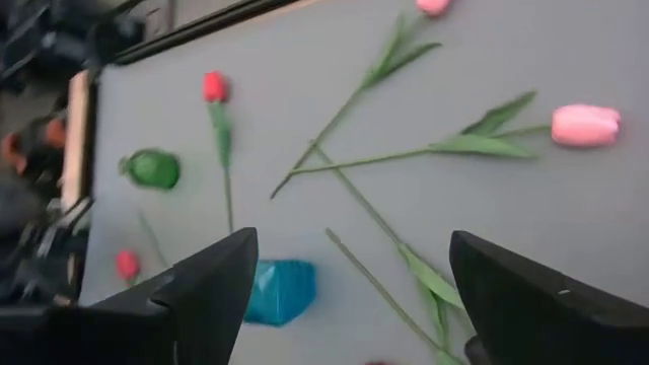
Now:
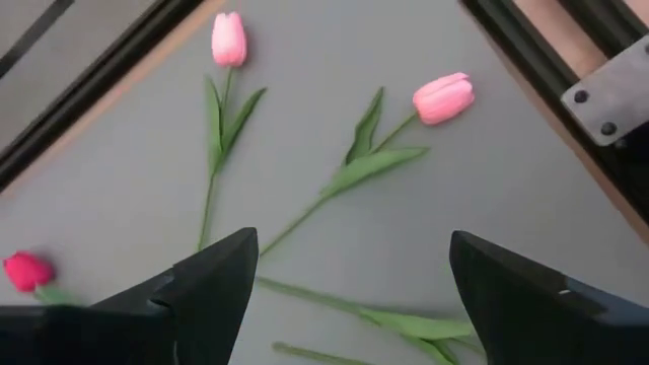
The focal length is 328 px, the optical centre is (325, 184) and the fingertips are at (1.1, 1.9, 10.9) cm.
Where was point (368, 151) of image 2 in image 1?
[487, 134]
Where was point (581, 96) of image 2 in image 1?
out of view
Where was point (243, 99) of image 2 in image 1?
[418, 43]
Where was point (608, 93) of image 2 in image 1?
out of view
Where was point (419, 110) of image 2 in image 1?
[553, 124]
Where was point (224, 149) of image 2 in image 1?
[379, 75]
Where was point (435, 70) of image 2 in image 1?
[593, 97]
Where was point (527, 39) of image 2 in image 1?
out of view
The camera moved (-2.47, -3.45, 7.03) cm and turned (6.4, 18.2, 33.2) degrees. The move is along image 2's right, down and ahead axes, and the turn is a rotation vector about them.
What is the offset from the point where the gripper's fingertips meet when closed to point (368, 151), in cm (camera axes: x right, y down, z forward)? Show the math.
Same point in image 1: (487, 134)
Lens distortion: small
Without the rotation = (487, 134) rotated by (-6.4, -18.2, -33.2) degrees = (338, 127)
Disparity in x = 338 - 368 = -30 px
Pixels from centre = 338 - 325 = 13 px
Depth = (focal length * move right - pixels from centre * move ahead) / disparity = (328 * (-2.47) - 13 * 7.03) / (-30) = (-810.16 - 91.39) / (-30) = -901.55 / (-30) = 30.1 cm
Right of the camera = (x - centre x) * depth / focal length = (368 - 325) * 30.1 / 328 = 3.9 cm
Down from the camera = (y - centre y) * depth / focal length = (151 - 184) * 30.1 / 328 = -3.0 cm
Offset = (right, down, depth) - fingertips = (3.9, -3.0, 30.1) - (1.1, 1.9, 10.9) = (2.8, -4.9, 19.2) cm
Is that point where the fingertips would close? no
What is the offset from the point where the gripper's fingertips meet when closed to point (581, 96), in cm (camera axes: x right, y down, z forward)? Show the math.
Same point in image 1: out of view, so can't triangulate
Estimated depth ≈ 25.3 cm
Right of the camera ≈ 20.0 cm
Down from the camera ≈ -6.9 cm
Offset = (right, down, depth) - fingertips = (20.0, -6.9, 25.3) - (1.1, 1.9, 10.9) = (18.9, -8.8, 14.4) cm
Is that point where the fingertips would close? no
